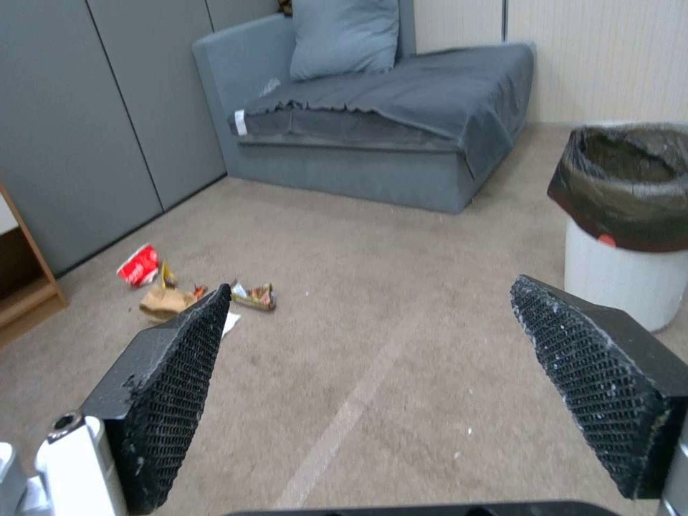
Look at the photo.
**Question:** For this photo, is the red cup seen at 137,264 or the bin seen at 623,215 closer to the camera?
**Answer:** the bin

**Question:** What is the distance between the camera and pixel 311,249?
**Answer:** 121 cm

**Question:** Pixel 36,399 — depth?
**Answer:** 89 cm

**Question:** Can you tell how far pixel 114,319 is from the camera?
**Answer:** 111 cm

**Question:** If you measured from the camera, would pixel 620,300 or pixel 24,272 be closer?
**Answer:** pixel 620,300

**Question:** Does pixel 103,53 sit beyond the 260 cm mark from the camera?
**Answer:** no

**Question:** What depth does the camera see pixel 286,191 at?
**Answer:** 165 cm

